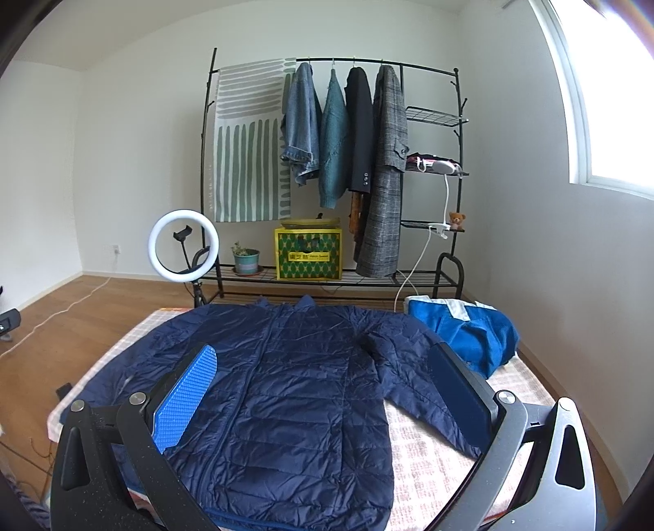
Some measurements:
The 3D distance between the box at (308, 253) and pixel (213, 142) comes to 81.1 cm.
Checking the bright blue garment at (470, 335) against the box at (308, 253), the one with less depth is the bright blue garment.
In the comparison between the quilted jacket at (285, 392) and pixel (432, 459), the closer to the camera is pixel (432, 459).
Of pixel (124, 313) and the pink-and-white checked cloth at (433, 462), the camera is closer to the pink-and-white checked cloth at (433, 462).
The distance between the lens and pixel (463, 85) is 135.5 cm.
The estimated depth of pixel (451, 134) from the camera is 139.2 cm.
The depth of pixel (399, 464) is 29.5 cm.
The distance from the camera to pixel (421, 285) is 127.5 cm.
